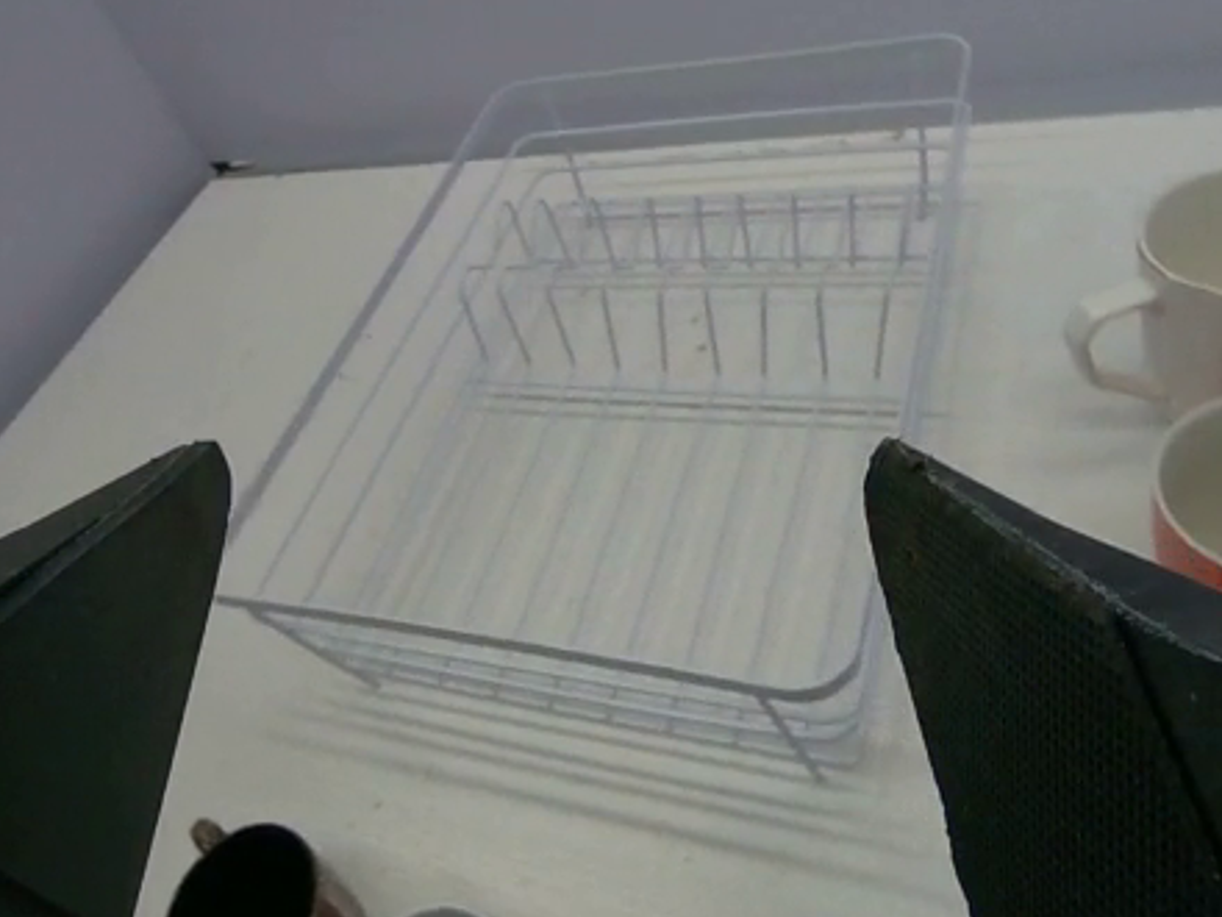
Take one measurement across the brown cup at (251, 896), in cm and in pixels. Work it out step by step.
True span ≈ 7.0 cm
Edge pixels: (176, 896), (351, 896)
Span in pixels = 351 − 176 = 175 px
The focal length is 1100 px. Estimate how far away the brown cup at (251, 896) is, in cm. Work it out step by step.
Depth = focal length × true span / span in pixels = 1100 × 7.0 / 175 = 44.0 cm
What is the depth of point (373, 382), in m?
0.76
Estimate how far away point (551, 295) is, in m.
0.75
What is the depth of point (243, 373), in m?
0.82
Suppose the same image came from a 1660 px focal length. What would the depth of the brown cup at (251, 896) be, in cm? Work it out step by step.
Depth = focal length × true span / span in pixels = 1660 × 7.0 / 175 = 66.4 cm
